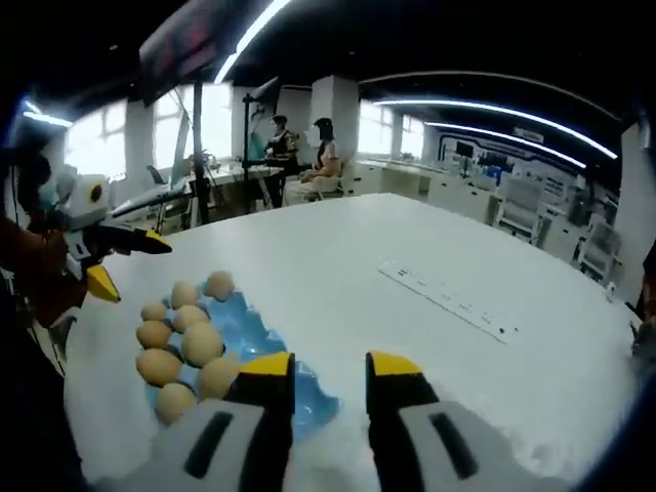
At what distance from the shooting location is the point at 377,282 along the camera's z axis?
0.34 meters

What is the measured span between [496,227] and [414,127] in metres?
4.92

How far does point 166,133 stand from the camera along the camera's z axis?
2.67 metres

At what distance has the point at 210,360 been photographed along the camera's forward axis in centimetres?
14.4

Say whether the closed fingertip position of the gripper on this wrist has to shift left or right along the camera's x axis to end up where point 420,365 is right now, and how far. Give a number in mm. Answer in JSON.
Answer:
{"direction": "right", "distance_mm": 85}

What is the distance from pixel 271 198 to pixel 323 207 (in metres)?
1.60

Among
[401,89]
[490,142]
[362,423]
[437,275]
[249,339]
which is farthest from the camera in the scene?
[490,142]

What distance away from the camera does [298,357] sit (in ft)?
0.68

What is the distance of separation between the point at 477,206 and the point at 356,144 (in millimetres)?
3063

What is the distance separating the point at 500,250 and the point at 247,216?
2.477 ft

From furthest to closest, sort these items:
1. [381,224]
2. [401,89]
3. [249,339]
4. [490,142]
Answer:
1. [490,142]
2. [401,89]
3. [381,224]
4. [249,339]

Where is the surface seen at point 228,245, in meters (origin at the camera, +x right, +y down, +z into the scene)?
(-0.225, -0.018, 0.436)

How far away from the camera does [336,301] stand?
0.29 meters

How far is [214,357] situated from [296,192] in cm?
201.1

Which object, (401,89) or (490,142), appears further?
(490,142)

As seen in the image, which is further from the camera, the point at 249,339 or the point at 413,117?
the point at 413,117

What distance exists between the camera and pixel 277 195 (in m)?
2.22

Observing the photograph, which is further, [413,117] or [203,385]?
[413,117]

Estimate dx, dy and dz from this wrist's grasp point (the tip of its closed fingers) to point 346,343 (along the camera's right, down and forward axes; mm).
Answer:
(7, 45, 97)

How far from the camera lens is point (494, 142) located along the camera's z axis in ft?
13.69

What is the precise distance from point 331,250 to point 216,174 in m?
2.01

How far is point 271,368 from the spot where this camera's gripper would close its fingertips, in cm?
5.7

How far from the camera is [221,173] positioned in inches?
76.02

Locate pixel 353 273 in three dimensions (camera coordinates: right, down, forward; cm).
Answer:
(3.7, 3.3, 35.9)

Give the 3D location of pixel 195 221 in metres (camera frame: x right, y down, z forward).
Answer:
(-1.168, -0.273, 1.583)

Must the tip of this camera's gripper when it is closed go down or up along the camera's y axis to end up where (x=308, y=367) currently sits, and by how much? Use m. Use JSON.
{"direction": "down", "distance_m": 0.040}

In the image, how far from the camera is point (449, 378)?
0.570 ft
